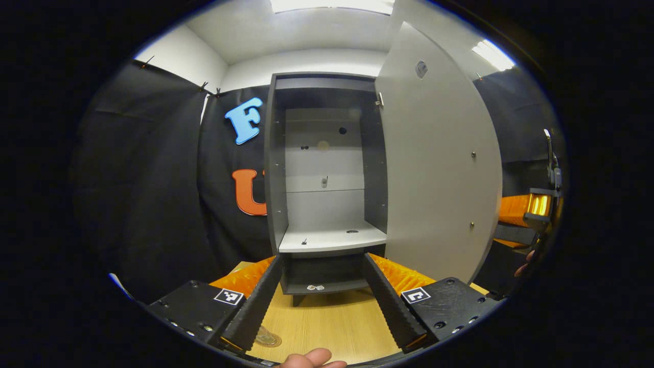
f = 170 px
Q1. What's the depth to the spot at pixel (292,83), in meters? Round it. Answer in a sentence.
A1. The distance between the lens and the spot at pixel (292,83) is 0.43 meters.

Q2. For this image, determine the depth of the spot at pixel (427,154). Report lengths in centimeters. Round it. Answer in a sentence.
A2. The spot at pixel (427,154) lies at roughly 28 centimeters from the camera.

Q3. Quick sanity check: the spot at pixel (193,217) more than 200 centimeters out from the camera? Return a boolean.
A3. False

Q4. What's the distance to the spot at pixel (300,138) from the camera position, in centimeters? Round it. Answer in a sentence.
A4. The distance between the lens and the spot at pixel (300,138) is 68 centimeters.

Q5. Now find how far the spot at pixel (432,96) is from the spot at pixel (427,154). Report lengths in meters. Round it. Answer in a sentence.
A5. The spot at pixel (427,154) and the spot at pixel (432,96) are 0.14 meters apart.

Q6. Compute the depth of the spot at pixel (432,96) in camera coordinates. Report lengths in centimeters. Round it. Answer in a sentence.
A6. Measured from the camera, the spot at pixel (432,96) is 22 centimeters away.

